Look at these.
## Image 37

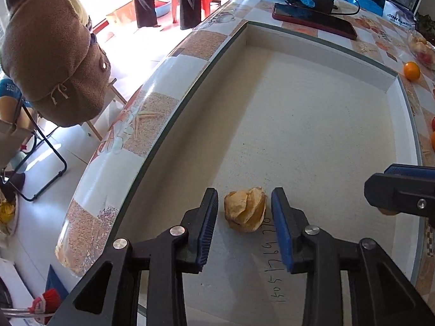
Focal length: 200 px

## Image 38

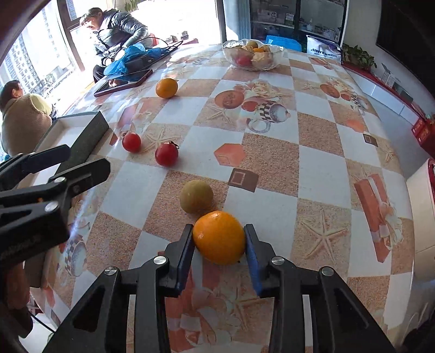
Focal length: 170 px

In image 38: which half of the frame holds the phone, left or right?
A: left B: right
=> A
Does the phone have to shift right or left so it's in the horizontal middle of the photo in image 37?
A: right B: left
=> B
